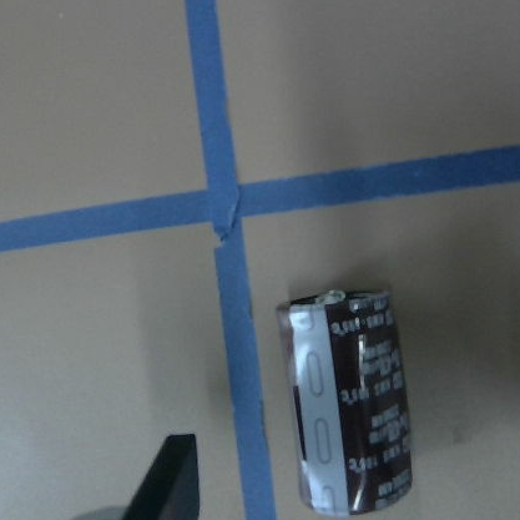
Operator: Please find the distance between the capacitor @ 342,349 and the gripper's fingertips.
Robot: 3.9 centimetres
